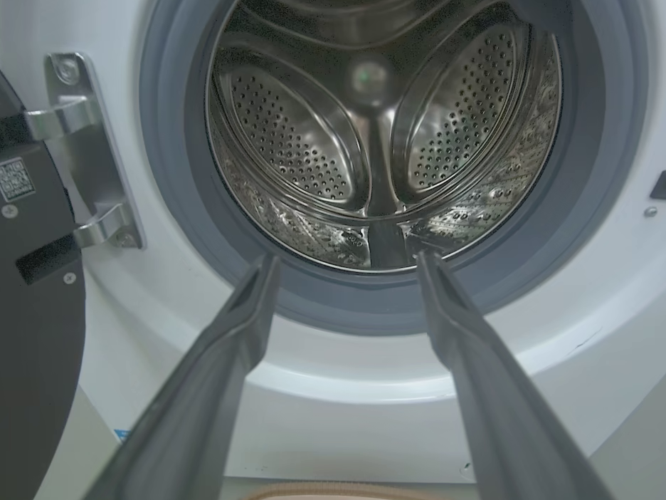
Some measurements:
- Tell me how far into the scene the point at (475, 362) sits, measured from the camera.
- 7.0 cm
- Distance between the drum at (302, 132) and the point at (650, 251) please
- 52.5 cm
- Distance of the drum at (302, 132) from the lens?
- 62.8 cm
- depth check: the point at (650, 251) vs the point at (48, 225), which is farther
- The point at (650, 251)
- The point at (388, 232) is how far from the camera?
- 66.0 cm
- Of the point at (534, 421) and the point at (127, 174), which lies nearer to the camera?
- The point at (534, 421)
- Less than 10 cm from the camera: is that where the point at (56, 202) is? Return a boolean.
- False
